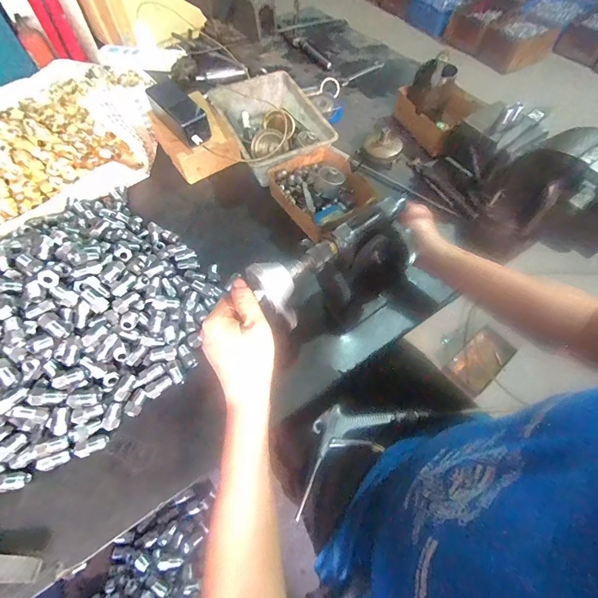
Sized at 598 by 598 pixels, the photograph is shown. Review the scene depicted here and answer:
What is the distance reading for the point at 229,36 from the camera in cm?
85.5

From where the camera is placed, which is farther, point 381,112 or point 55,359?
point 381,112

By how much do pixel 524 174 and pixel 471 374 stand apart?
2.441 ft

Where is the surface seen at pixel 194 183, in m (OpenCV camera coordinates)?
(-0.201, -0.223, 0.636)

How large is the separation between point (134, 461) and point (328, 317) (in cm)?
31.2

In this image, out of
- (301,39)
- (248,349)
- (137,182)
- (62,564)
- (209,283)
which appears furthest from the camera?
(301,39)

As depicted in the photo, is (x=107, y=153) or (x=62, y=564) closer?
(x=62, y=564)

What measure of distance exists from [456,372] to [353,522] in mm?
786

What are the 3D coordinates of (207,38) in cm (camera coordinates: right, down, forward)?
(-23.1, -65.8, 83.5)

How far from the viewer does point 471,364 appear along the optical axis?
43.41 inches

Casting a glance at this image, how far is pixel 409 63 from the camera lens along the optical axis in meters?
0.851

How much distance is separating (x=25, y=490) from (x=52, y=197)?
1.520ft

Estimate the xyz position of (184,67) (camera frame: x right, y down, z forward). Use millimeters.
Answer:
(-268, -542, 772)

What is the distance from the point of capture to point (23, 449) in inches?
15.26

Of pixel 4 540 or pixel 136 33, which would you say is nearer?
pixel 4 540

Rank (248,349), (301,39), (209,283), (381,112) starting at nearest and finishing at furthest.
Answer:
(248,349) < (209,283) < (381,112) < (301,39)

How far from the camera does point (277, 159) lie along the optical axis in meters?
0.578

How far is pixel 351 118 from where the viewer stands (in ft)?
2.385

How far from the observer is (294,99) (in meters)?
0.692

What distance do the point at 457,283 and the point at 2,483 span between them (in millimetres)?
611

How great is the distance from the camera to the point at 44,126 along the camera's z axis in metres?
0.650

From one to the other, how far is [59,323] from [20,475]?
180mm

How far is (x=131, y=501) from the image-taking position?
382 millimetres
